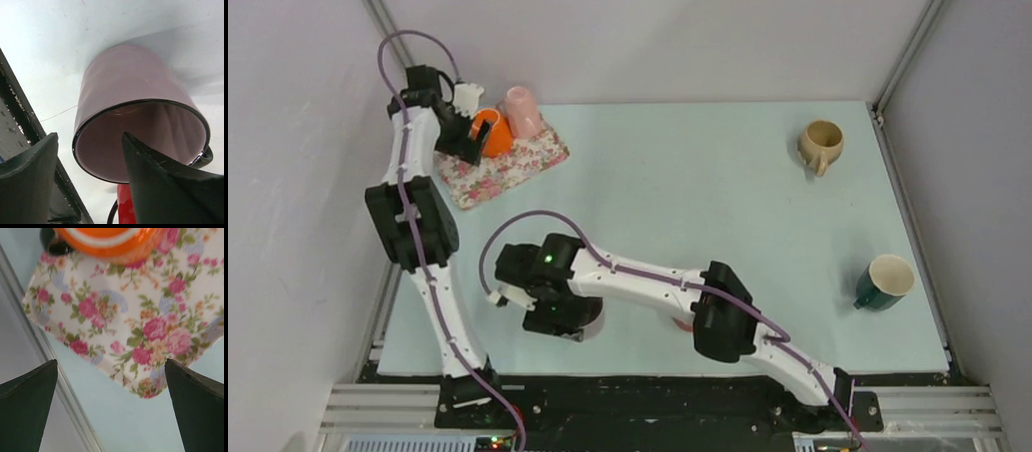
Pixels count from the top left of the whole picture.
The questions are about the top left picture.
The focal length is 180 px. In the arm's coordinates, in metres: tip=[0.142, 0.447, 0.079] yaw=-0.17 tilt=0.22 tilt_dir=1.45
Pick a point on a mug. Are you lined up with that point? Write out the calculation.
Mug: pixel (126, 88)
Where the gripper would land: (89, 133)
Offset right in the image ≈ 0.021 m
Offset up in the image ≈ 0.052 m
Image right, in the arm's axes = (cos(yaw), sin(yaw)) = (cos(-0.17), sin(-0.17)) = (0.986, -0.169)
Image up, in the arm's axes = (-sin(yaw), cos(yaw)) = (0.169, 0.986)
Move = offset right * image right + offset up * image up = 0.021 * (0.986, -0.169) + 0.052 * (0.169, 0.986) = (0.029, 0.048) m
Target = tip + move = (0.142, 0.447) + (0.029, 0.048) = (0.171, 0.495) m
Length of the move = sqrt(0.029^2 + 0.048^2) = 0.056 m
Lined up (within 0.02 m)? 0.056 >= 0.02, so no
